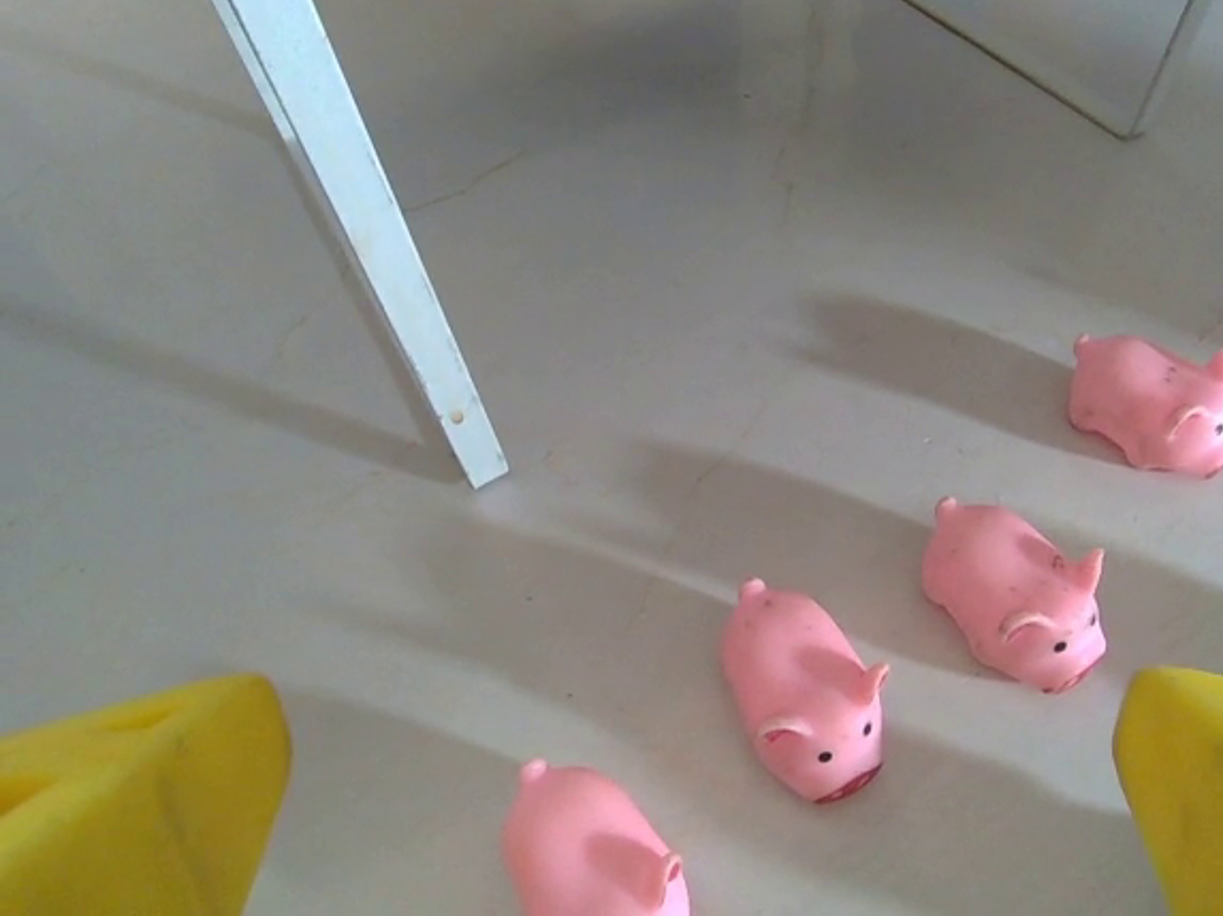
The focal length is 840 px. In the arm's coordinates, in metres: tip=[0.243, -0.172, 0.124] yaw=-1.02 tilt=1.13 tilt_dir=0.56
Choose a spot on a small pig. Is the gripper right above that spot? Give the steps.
Small pig: at (807, 701)
Going straight down, the gripper lands at: (708, 889)
Gap right in the picture: about 0.022 m
Gap up in the picture: about 0.031 m
Picture right, in the arm's axes = (cos(yaw), sin(yaw)) = (cos(-1.02), sin(-1.02)) = (0.523, -0.852)
Picture up, in the arm's axes = (-sin(yaw), cos(yaw)) = (0.852, 0.523)
Move = gap right * picture right + gap up * picture up = 0.022 * (0.523, -0.852) + 0.031 * (0.852, 0.523) = (0.038, -0.003) m
New position = tip + move = (0.243, -0.172) + (0.038, -0.003) = (0.281, -0.175) m
Length of the move = sqrt(0.038^2 + (-0.003)^2) = 0.038 m
Lined up (within 0.02 m)? 0.038 >= 0.02, so no
